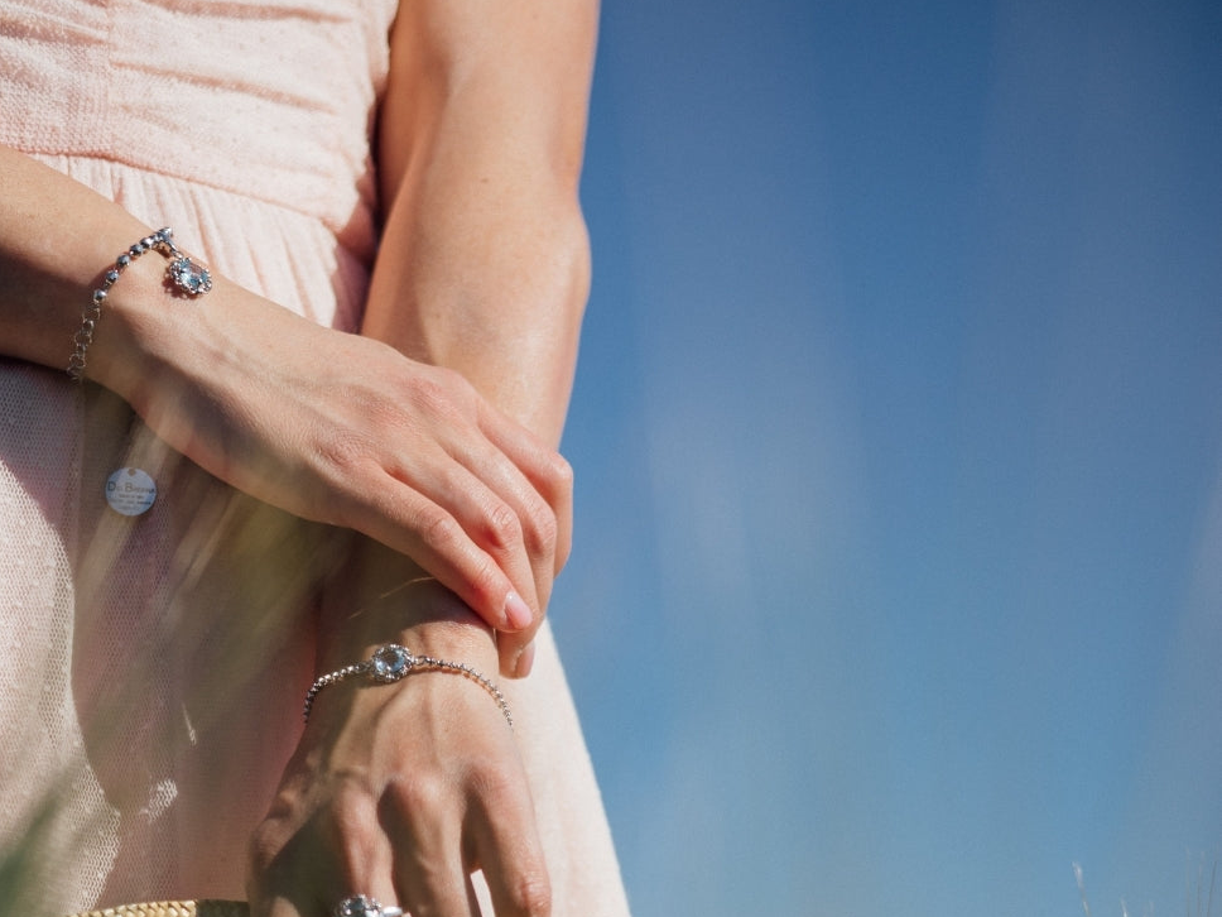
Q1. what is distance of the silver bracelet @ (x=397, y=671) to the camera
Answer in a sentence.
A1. It's roughly 657 millimetres from the lens.

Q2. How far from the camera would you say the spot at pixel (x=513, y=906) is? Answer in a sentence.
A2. Its depth is about 621 millimetres.

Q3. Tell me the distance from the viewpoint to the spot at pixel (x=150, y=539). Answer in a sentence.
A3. The camera is 675 millimetres from the spot at pixel (x=150, y=539).

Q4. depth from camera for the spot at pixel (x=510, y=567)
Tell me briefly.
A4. Estimated at 680 millimetres.

